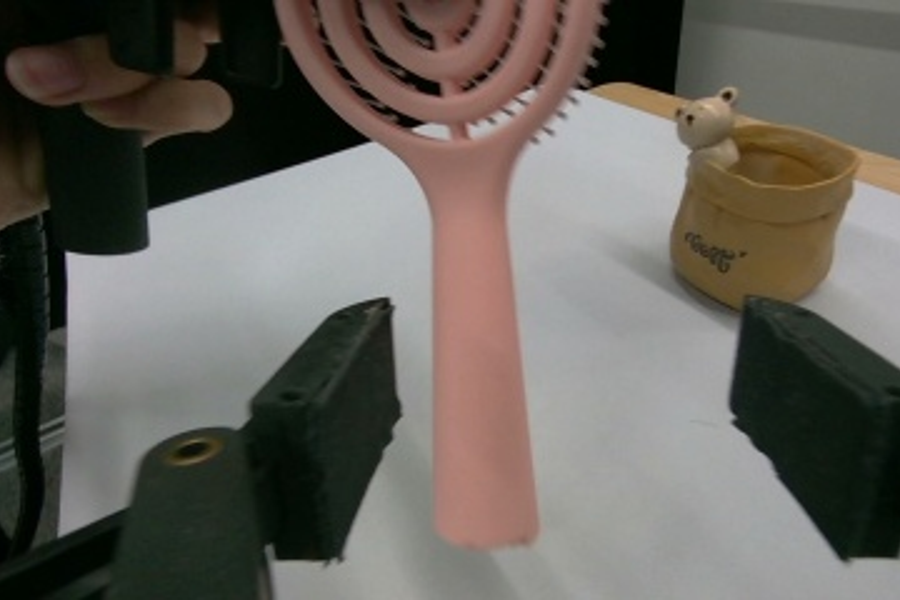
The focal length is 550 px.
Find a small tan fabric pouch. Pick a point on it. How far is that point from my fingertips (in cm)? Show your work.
Where the fingertips would meet: at (562, 331), depth ≈ 11.2 cm
Small tan fabric pouch: at (761, 213), depth ≈ 25.0 cm
Forward = object depth - fingertip depth = 25.0 - 11.2 = 13.8 cm
Right of the fingertips ≈ 10.3 cm
Down from the fingertips ≈ -4.6 cm
Distance = √(forward² + right² + down²) = √(13.8² + 10.3² + (-4.6)²) = 17.8 cm
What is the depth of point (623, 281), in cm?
32.5
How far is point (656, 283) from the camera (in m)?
0.32
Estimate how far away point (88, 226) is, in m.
0.20
